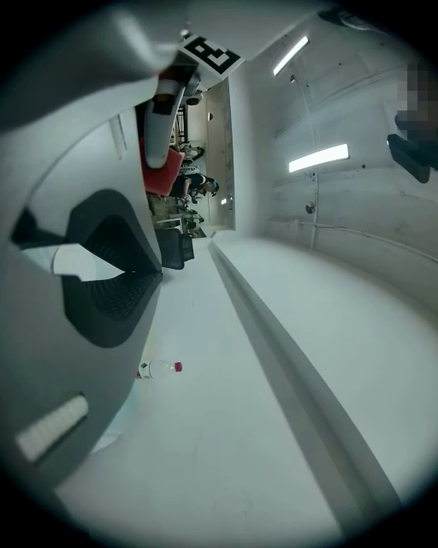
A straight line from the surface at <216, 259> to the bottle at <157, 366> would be 197 centimetres long.
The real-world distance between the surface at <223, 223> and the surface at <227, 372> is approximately 542 centimetres.
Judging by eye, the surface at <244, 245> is 234 centimetres from the camera.
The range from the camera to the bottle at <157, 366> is 35 centimetres.
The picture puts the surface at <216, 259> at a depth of 223 centimetres.
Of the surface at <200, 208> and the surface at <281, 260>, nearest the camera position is the surface at <281, 260>.
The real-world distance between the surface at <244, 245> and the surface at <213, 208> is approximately 353 centimetres.
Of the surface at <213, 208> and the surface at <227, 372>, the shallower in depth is the surface at <227, 372>.
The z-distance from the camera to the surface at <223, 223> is 529 centimetres.
